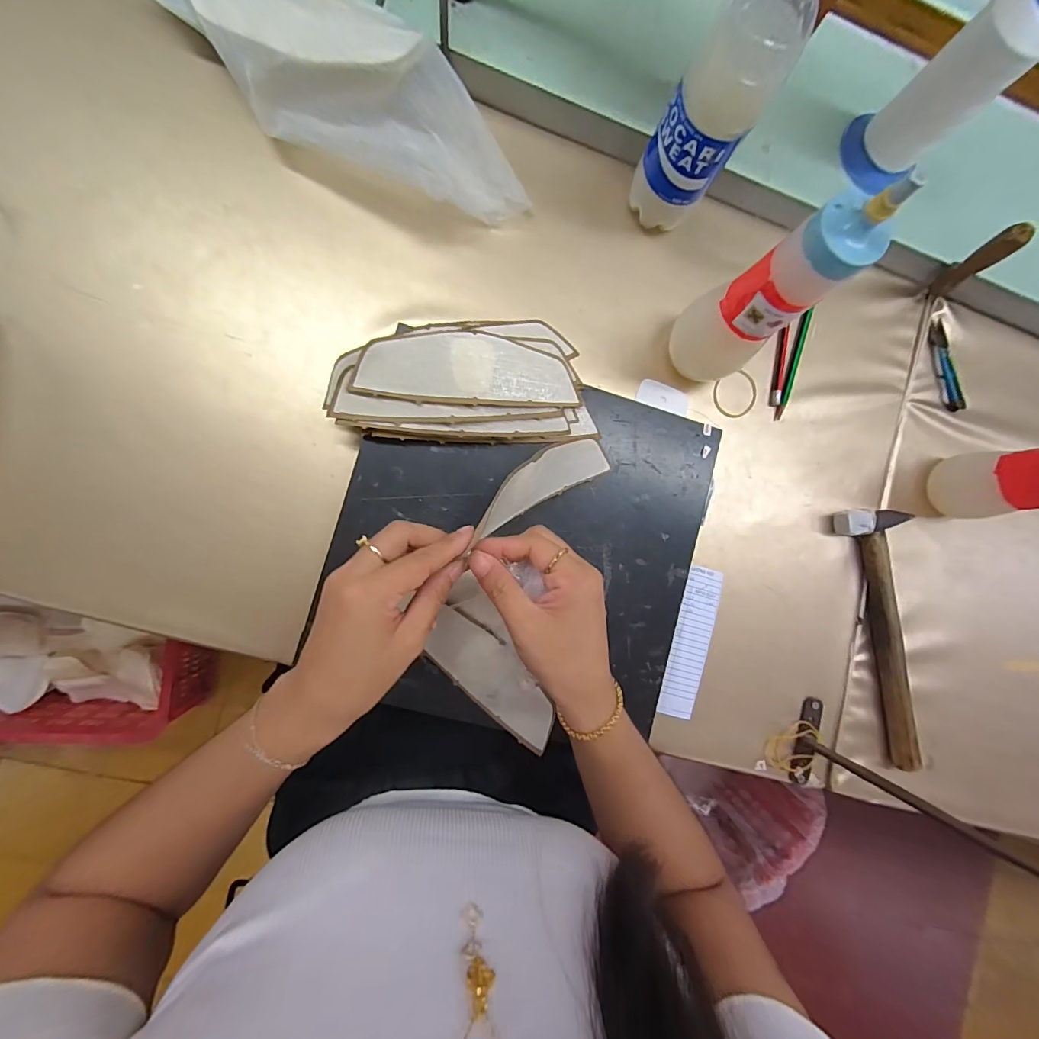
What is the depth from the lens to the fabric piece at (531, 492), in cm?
34.0
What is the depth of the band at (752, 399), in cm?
43.5
